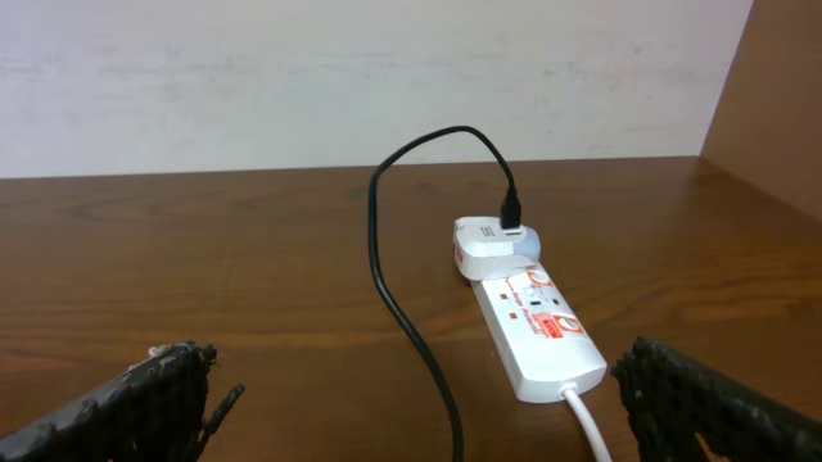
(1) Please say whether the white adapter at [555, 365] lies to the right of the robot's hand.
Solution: yes
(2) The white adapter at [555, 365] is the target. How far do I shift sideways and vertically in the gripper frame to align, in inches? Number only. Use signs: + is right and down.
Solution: 3.9, 5.0
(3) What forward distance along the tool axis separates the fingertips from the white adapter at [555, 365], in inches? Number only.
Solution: 5.6
